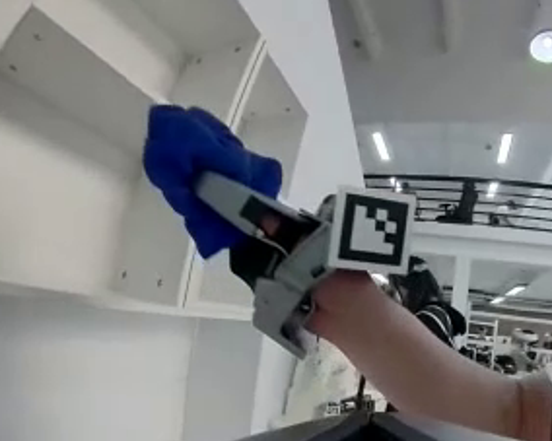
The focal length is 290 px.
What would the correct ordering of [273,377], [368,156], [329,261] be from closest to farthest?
1. [329,261]
2. [273,377]
3. [368,156]

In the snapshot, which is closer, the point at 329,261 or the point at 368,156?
the point at 329,261

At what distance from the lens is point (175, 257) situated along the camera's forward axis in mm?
564

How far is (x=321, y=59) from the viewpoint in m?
1.553

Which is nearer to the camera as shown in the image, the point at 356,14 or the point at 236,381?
the point at 236,381

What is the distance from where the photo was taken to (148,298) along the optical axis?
57.4 cm

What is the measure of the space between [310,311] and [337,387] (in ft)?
5.660

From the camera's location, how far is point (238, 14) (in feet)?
2.081

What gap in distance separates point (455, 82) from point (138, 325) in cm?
508.8

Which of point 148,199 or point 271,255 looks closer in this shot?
point 271,255

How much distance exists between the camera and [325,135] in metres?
1.678

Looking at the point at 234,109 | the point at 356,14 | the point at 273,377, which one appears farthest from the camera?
the point at 356,14

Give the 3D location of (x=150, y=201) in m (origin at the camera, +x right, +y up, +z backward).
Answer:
(-0.273, 0.046, -0.662)

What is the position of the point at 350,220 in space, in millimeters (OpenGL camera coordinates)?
(54, 1, -213)

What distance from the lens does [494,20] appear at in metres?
2.934

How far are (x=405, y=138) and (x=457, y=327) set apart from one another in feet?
15.516

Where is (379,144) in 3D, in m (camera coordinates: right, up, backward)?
(1.867, 1.477, -5.256)

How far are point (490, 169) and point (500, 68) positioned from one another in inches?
74.21

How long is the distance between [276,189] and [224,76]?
20.37 inches

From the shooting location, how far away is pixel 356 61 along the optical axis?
4.507 metres

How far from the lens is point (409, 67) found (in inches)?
164.07

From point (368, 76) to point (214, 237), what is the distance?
17.143ft

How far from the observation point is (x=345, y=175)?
77.40 inches
